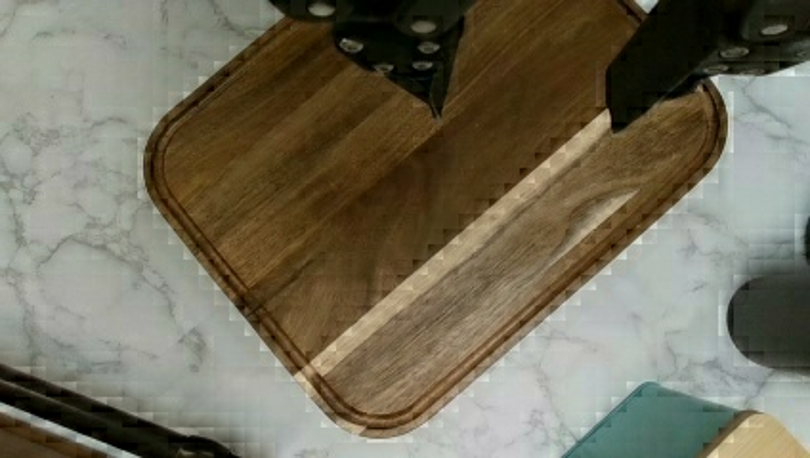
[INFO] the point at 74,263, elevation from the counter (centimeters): 0.0
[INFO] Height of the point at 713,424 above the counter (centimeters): 10.1
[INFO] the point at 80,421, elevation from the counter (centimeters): 8.1
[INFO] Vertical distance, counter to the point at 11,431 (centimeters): 2.0
